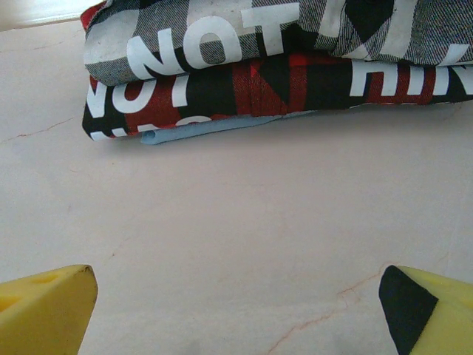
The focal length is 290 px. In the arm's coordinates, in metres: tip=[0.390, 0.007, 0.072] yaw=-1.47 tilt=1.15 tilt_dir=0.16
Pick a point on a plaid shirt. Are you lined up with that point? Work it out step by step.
Plaid shirt: pixel (138, 40)
Spot straight below the gripper: (253, 323)
Gap right in the picture ≈ -0.059 m
Gap up in the picture ≈ 0.142 m
Picture right, in the arm's axes = (cos(yaw), sin(yaw)) = (cos(-1.47), sin(-1.47)) = (0.101, -0.995)
Picture up, in the arm's axes = (-sin(yaw), cos(yaw)) = (0.995, 0.101)
Move = gap right × picture right + gap up × picture up = -0.059 × (0.101, -0.995) + 0.142 × (0.995, 0.101) = (0.135, 0.073) m
New position = tip + move = (0.390, 0.007) + (0.135, 0.073) = (0.525, 0.080) m
Length of the move = √(0.135² + 0.073²) = 0.153 m
Lined up (within 0.02 m)? 0.153 ≥ 0.02, so no
